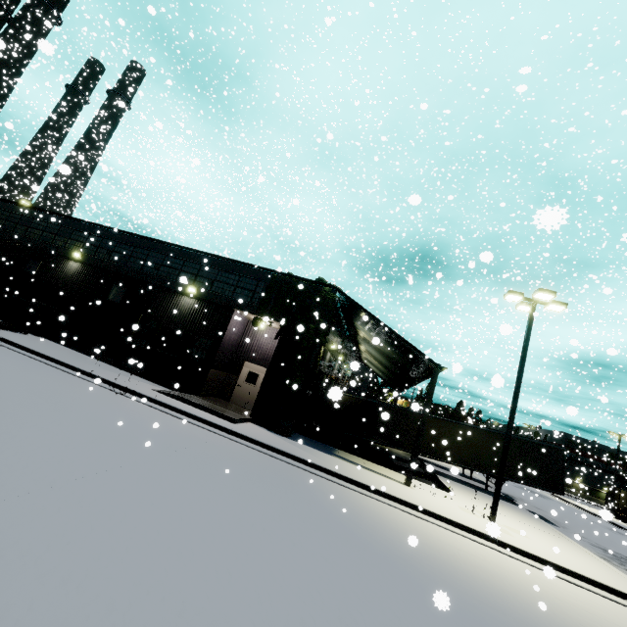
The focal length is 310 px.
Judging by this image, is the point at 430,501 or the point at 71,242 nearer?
the point at 430,501

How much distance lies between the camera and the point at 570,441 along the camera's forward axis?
62.6 meters

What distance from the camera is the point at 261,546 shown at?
5.48 meters

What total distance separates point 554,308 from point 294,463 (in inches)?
533

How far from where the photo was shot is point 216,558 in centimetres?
471

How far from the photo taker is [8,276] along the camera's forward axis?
21125 mm

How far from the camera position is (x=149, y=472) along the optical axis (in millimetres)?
6793

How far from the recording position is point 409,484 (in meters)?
13.6

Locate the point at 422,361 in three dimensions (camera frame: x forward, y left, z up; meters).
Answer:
(15.41, -5.37, -2.34)

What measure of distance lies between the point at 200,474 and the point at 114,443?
2.26 metres

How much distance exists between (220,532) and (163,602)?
193 centimetres

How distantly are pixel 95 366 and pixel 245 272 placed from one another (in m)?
8.86

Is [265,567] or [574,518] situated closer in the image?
[265,567]

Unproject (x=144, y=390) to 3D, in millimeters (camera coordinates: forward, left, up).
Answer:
(14055, 7576, -3448)

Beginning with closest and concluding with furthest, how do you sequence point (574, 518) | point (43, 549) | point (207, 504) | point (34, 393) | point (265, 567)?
1. point (43, 549)
2. point (265, 567)
3. point (207, 504)
4. point (34, 393)
5. point (574, 518)

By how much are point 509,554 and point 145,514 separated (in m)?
10.9

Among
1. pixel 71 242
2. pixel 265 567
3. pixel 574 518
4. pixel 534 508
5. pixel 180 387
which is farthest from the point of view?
pixel 574 518

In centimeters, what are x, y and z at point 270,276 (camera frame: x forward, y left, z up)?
(1762, 240, 207)

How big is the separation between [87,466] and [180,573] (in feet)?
10.8

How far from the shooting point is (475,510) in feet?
44.4

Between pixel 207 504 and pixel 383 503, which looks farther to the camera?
pixel 383 503

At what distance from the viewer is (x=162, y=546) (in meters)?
4.57

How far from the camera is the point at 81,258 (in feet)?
67.1
